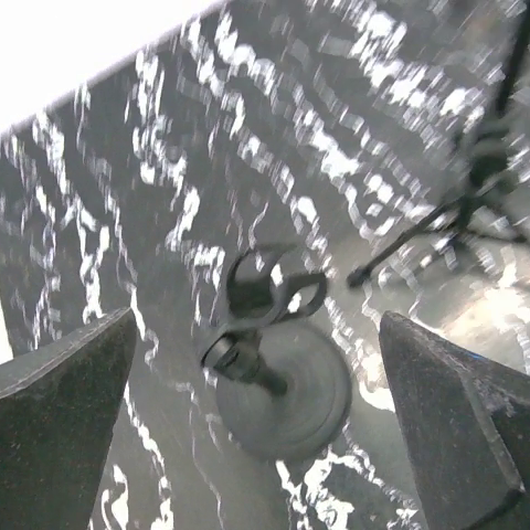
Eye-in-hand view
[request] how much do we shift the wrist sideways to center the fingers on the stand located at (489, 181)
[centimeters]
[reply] 15.5 cm to the right
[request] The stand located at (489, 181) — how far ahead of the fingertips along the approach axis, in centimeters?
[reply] 15.0 cm
